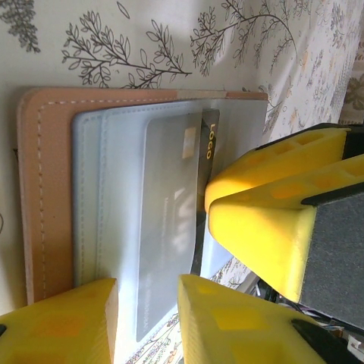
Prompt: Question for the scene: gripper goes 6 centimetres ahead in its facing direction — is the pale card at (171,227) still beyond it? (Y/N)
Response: N

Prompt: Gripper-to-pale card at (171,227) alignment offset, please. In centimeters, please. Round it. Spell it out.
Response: one centimetre right, then one centimetre up

